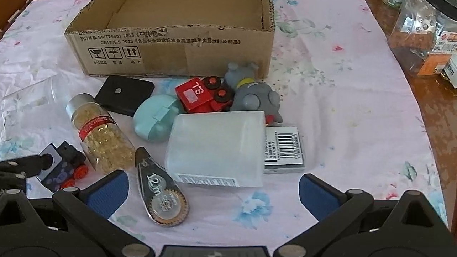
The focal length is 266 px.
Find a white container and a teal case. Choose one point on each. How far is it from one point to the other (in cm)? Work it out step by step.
White container: at (220, 150), depth ≈ 21.9 cm
Teal case: at (156, 123), depth ≈ 26.9 cm
Difference across the image ≈ 6.8 cm
Depth difference = 26.9 - 21.9 = 5.0 cm
Total distance = sqrt(difference across the image^2 + depth difference^2) = sqrt(6.8^2 + 5.0^2) = 8.4 cm
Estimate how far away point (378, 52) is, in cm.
36.4
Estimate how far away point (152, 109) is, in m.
0.278
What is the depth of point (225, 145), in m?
0.220
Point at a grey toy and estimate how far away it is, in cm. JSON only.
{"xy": [254, 96], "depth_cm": 25.9}
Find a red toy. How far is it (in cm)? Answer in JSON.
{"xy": [204, 95], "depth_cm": 28.0}
